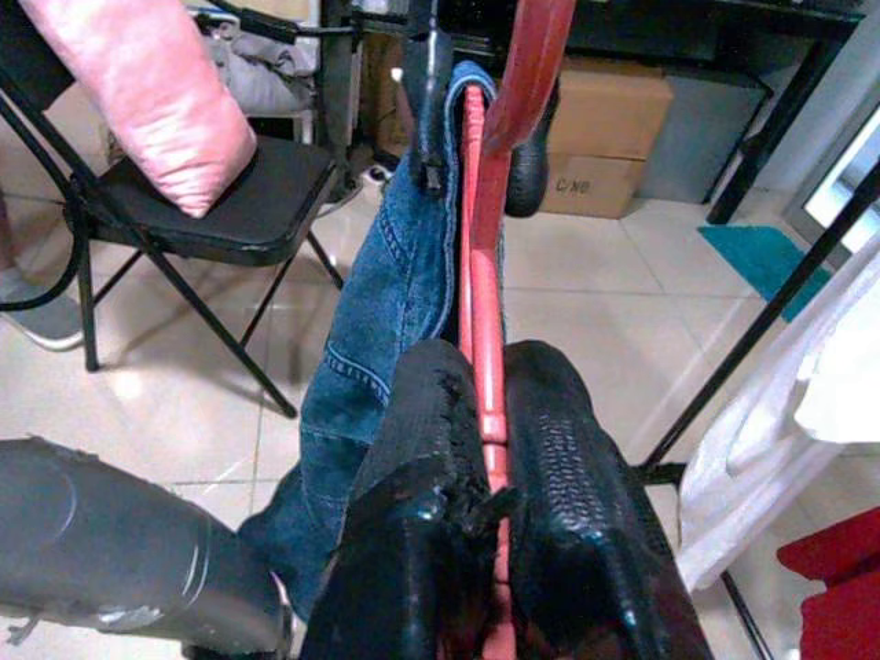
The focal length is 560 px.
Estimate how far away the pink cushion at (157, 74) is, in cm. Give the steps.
Actual size ≈ 19.0 cm
Endpoints: (101, 114), (204, 41)
Size in pixels = √((204 - 101)² + (114 - 41)²) = 126 px
Depth = focal length · actual size / size in pixels = 560 · 19.0 / 126 = 84.4 cm
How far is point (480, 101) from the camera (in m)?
0.14
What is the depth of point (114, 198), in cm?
82.8
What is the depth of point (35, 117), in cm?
75.1
